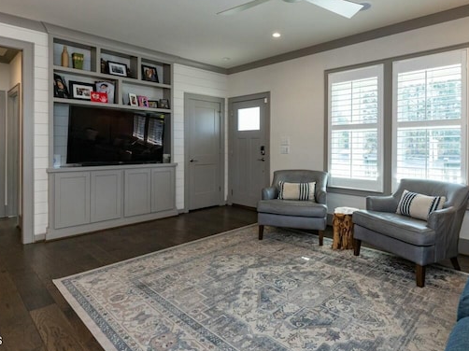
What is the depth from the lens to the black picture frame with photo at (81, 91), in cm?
425.0
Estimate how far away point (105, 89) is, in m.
4.508
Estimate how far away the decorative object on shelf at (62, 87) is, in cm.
403.5
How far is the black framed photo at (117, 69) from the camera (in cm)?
460.2
